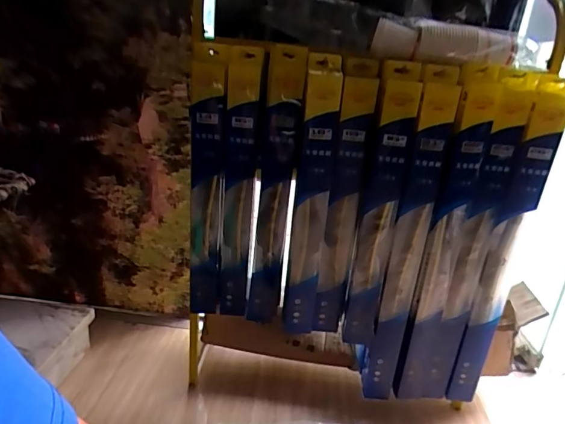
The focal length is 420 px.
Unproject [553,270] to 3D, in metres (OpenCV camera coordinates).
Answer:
(0.759, 0.163, 1.191)

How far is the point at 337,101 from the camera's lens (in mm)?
750

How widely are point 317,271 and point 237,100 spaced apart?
36.5 cm

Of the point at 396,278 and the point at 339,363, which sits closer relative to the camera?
the point at 396,278

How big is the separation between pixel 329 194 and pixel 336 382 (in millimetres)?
657

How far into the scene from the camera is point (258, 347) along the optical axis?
1.107m

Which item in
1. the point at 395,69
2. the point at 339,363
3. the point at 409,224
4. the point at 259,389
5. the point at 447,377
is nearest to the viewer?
the point at 395,69

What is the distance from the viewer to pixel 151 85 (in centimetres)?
107.2

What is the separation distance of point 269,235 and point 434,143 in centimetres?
35.2

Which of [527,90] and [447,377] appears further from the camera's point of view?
[447,377]

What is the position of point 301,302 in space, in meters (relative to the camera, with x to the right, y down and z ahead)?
(0.039, 0.185, 0.868)

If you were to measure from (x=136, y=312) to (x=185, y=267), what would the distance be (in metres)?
0.231

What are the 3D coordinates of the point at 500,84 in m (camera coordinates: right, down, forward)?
(0.379, -0.221, 0.737)

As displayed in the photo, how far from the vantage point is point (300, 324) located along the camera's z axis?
89.6 cm

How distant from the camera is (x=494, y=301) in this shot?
889 mm

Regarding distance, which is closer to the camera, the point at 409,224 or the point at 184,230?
the point at 409,224

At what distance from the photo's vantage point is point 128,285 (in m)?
1.312

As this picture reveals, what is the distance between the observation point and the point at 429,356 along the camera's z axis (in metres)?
0.925

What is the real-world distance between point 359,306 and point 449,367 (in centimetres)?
26.2

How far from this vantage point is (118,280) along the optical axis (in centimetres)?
130.6

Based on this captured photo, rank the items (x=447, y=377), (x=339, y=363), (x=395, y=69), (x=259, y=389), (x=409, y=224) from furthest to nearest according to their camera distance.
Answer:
(x=259, y=389), (x=339, y=363), (x=447, y=377), (x=409, y=224), (x=395, y=69)

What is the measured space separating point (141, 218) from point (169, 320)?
342 mm

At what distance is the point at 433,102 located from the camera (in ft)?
2.412
